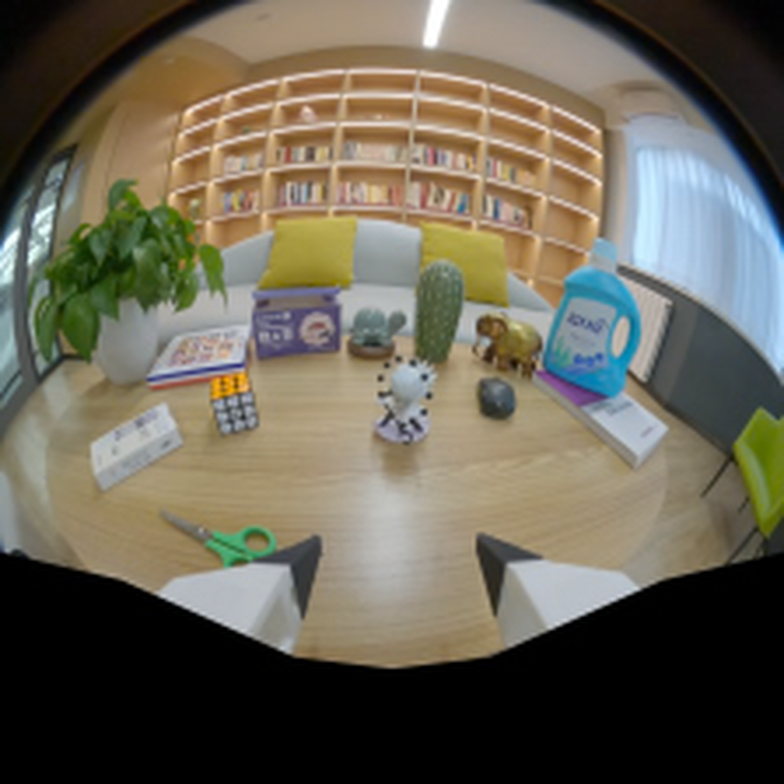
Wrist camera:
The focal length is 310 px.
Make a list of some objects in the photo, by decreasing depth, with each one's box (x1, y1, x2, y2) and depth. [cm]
yellow pillow: [420, 224, 508, 308]; 121.9 cm
yellow pillow: [259, 217, 357, 287]; 115.6 cm
purple box: [252, 287, 340, 360]; 51.2 cm
golden elephant figurine: [472, 312, 542, 374]; 51.0 cm
green cactus: [413, 259, 466, 364]; 48.2 cm
book: [147, 326, 248, 388]; 45.4 cm
dark gray stone: [476, 378, 514, 420]; 41.5 cm
blue detergent bottle: [542, 238, 640, 396]; 41.1 cm
book: [532, 371, 668, 469]; 39.7 cm
white spotted figurine: [374, 357, 438, 444]; 33.9 cm
rubik's cube: [210, 371, 259, 434]; 32.8 cm
green-handled scissors: [161, 511, 276, 567]; 20.7 cm

